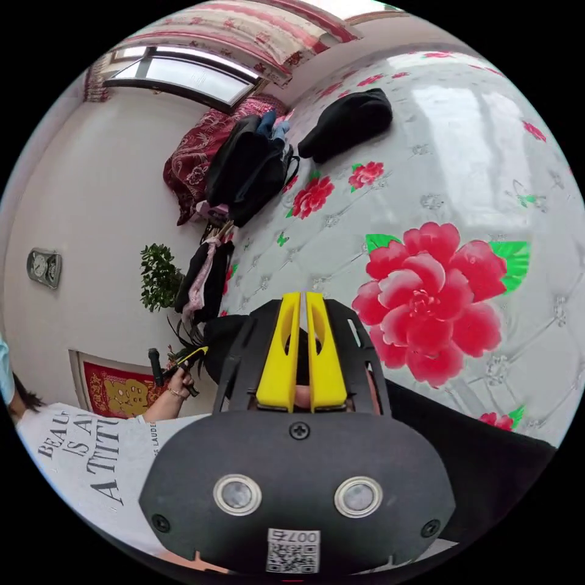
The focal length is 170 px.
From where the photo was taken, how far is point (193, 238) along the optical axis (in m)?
1.33

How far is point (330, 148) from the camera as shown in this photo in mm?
358

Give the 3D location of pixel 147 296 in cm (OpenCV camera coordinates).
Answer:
(-89.8, -1.8, 82.3)

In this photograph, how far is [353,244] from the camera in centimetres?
28.8

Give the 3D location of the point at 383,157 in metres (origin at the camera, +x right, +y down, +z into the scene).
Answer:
(0.194, -0.305, 0.262)

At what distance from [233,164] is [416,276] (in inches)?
25.44

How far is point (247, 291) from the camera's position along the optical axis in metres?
0.56

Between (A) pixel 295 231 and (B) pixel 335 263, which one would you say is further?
(A) pixel 295 231

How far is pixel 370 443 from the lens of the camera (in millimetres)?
39

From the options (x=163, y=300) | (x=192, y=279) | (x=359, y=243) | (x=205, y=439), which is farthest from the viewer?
(x=163, y=300)

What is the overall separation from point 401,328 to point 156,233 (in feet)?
5.66

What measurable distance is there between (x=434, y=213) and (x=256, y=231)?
1.953 feet

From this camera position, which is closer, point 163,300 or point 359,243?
point 359,243

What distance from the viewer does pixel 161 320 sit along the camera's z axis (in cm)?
121.0

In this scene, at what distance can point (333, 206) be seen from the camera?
350 millimetres

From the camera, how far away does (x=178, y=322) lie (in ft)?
4.20

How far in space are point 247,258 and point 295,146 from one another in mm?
589

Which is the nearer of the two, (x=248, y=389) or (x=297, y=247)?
(x=248, y=389)

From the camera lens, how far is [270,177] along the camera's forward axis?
52.4 centimetres

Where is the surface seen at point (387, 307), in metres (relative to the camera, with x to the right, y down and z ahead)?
(0.132, 0.011, 0.218)

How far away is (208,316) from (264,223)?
1.588 feet

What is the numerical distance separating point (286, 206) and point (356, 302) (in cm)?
41.9

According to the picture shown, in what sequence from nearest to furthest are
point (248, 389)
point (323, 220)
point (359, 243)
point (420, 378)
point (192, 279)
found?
point (248, 389)
point (420, 378)
point (359, 243)
point (323, 220)
point (192, 279)
